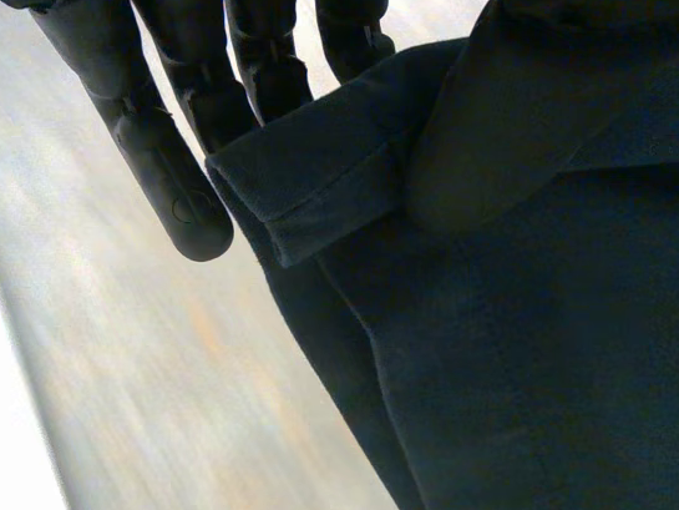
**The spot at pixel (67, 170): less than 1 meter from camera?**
yep

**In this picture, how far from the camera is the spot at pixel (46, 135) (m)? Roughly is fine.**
Roughly 0.61 meters from the viewpoint.

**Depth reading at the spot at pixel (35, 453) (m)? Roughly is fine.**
About 0.56 meters.

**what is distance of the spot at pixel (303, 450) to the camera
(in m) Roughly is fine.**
Depth: 0.56 meters.

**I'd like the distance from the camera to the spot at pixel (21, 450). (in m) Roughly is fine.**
Somewhere near 0.55 meters.

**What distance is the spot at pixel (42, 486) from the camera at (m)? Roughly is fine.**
Roughly 0.55 meters from the viewpoint.

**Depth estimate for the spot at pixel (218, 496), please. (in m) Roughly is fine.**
About 0.55 meters.

